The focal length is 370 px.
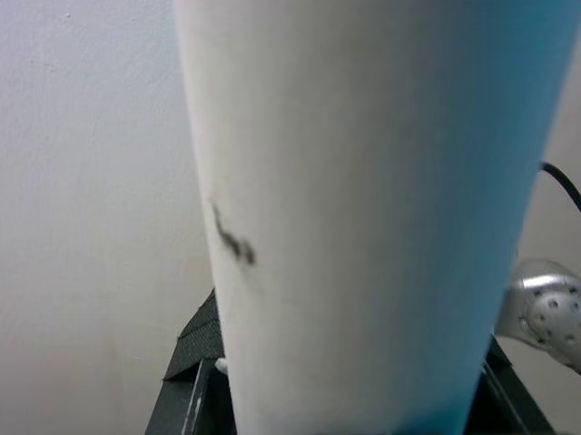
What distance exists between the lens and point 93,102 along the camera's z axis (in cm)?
30.1

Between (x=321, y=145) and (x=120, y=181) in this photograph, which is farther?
(x=120, y=181)

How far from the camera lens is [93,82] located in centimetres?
29.6

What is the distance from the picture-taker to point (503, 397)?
66mm

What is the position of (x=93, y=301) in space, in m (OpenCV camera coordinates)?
(-0.195, 0.080, 0.359)

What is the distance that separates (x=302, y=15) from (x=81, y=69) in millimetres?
320

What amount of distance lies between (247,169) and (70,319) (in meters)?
0.393

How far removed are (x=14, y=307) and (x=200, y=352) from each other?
0.370m

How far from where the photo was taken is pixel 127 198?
334 millimetres

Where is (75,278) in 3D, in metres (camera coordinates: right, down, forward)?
(-0.206, 0.056, 0.347)

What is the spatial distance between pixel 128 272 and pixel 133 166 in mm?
105

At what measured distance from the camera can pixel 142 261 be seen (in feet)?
1.174

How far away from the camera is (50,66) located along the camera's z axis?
0.935 ft

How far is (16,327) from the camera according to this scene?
34.9 cm

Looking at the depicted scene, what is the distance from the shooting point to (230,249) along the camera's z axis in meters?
0.053

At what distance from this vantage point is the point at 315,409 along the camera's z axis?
57 millimetres

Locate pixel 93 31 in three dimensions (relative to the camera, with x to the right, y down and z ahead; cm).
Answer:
(-15.6, -14.6, 28.4)

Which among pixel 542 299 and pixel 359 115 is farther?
pixel 542 299

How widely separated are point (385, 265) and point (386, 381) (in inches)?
0.76

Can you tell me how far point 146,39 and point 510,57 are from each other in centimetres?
31.8

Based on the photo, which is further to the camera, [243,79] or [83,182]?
[83,182]
